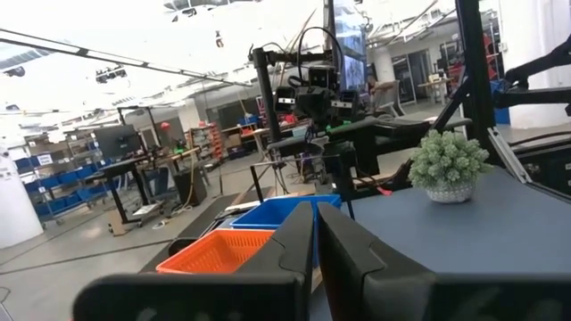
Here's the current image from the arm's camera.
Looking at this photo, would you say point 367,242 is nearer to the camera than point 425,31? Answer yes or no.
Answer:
Yes
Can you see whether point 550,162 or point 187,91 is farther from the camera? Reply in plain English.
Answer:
Point 187,91 is farther.
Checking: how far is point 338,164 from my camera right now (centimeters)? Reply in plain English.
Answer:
It's about 74.8cm away.
